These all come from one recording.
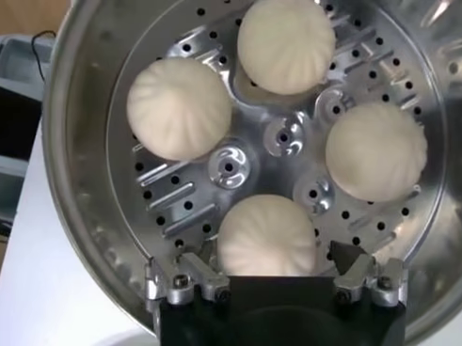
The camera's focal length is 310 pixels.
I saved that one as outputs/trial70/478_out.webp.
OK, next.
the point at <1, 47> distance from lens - 97.7 cm
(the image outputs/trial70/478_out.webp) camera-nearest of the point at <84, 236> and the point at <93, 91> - the point at <84, 236>
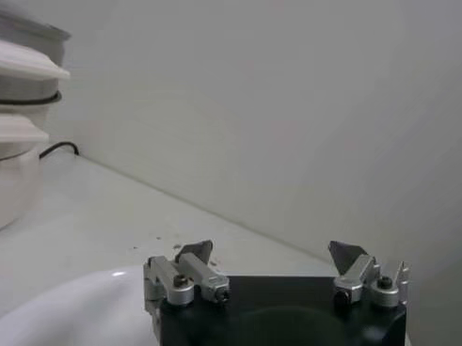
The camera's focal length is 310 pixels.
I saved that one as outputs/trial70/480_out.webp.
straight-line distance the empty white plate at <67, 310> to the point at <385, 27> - 52.0 cm
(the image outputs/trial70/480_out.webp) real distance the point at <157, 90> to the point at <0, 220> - 32.1 cm
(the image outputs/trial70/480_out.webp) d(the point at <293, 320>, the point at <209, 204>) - 45.4 cm
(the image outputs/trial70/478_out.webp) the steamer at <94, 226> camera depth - 19.7 cm
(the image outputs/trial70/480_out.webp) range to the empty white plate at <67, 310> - 26.8 cm
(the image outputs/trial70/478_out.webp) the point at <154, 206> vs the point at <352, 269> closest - the point at <352, 269>
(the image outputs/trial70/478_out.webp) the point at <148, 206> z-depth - 25.0 cm
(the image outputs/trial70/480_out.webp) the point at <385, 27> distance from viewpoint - 43.6 cm
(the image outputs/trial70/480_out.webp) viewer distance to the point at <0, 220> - 33.2 cm
